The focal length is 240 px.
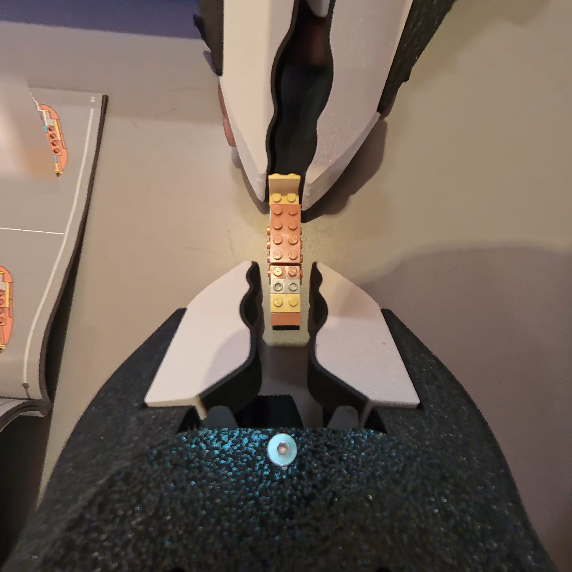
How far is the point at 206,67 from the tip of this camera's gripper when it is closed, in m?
0.144

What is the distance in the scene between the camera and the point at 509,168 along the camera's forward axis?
155 millimetres

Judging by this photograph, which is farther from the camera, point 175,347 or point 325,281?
point 325,281

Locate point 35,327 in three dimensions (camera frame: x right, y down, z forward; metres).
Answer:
(-0.132, 0.022, 0.127)

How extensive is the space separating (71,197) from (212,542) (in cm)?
18.4

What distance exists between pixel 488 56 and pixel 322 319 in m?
0.222

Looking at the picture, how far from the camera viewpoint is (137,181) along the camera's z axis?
0.490ft

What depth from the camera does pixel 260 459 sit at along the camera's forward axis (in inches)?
1.87

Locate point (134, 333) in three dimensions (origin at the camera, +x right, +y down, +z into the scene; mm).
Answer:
(-88, 28, 139)

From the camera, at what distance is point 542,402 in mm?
139

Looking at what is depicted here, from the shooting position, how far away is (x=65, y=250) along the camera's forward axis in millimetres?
138

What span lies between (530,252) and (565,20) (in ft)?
0.559

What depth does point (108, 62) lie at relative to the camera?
157 millimetres

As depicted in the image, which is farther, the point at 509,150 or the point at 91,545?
the point at 509,150

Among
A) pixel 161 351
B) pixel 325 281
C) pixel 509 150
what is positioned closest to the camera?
pixel 161 351

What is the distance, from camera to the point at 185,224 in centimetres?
14.7

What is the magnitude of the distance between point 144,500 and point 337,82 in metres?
0.140

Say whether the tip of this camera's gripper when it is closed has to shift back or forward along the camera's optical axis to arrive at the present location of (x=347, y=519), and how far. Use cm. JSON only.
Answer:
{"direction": "back", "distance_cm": 10.2}

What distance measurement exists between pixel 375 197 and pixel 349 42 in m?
0.078

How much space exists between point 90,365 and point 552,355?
270 millimetres

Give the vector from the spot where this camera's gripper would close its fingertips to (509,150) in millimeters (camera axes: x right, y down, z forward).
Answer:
(146, -77, 14)

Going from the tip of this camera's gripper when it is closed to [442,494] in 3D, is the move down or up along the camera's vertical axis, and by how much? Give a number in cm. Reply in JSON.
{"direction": "down", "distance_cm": 4.9}

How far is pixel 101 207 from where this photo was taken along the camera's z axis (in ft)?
0.482

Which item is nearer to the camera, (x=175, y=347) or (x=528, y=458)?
(x=175, y=347)

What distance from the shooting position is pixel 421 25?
8.6cm

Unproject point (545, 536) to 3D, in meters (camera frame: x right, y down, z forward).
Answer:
(0.142, 0.137, 0.132)

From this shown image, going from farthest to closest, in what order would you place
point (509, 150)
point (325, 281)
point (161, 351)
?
1. point (509, 150)
2. point (325, 281)
3. point (161, 351)
